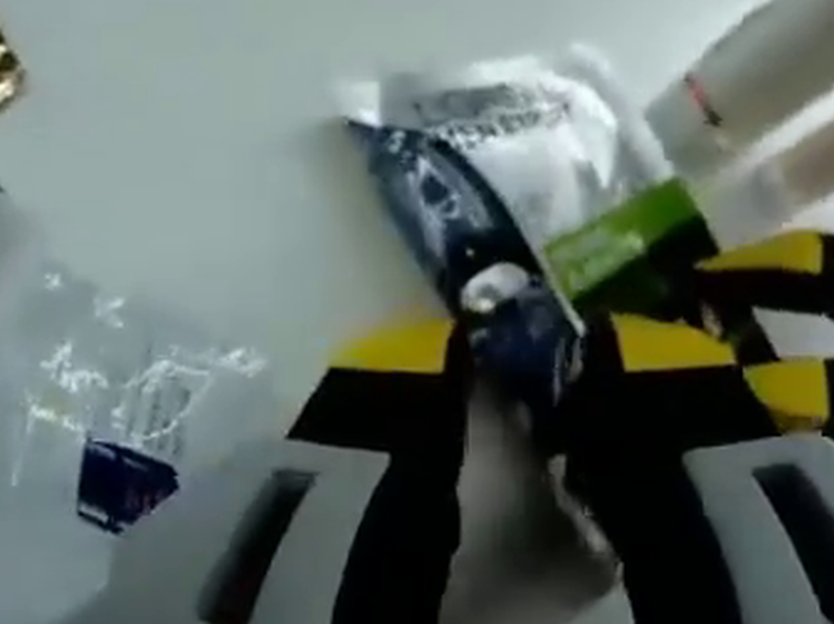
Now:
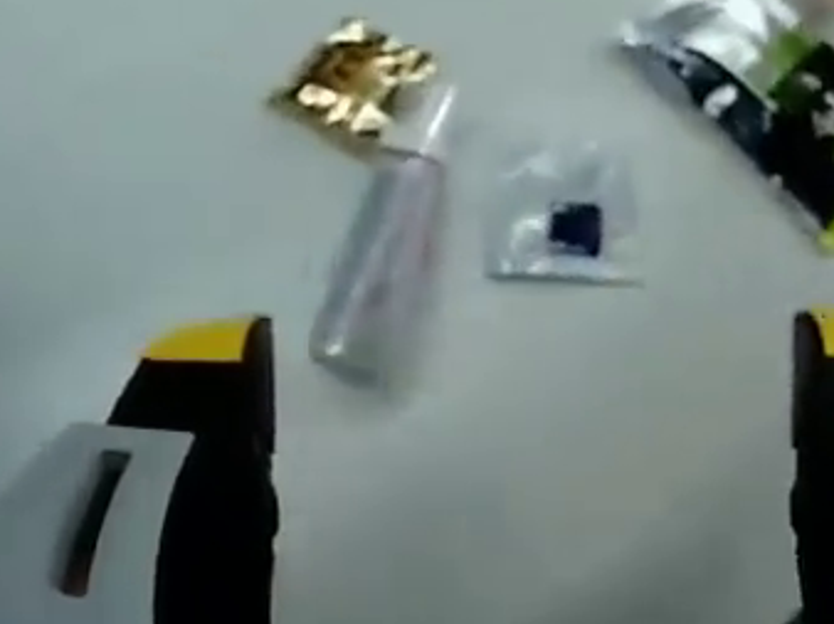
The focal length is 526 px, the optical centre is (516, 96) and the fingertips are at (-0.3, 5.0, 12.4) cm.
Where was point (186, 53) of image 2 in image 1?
out of view
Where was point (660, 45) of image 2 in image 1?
[415, 136]
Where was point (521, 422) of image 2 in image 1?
out of view
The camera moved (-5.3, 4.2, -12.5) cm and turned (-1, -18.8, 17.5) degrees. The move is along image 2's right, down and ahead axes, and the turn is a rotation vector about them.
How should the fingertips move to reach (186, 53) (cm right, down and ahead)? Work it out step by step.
Match in image 1: out of view, so can't triangulate
Estimated depth: about 24.3 cm
Right of the camera: about -17.9 cm
Down from the camera: about -2.4 cm
Offset = (right, down, depth) - fingertips = (-17.9, -2.4, 24.3) - (-0.3, 5.0, 12.4) = (-17.6, -7.4, 11.9) cm
Between the fingers? no
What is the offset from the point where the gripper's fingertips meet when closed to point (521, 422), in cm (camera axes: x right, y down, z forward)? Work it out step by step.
Match in image 1: out of view, so can't triangulate
Estimated depth: about 16.0 cm
Right of the camera: about 0.2 cm
Down from the camera: about 11.6 cm
Offset = (right, down, depth) - fingertips = (0.2, 11.6, 16.0) - (-0.3, 5.0, 12.4) = (0.5, 6.6, 3.6) cm
Between the fingers? no
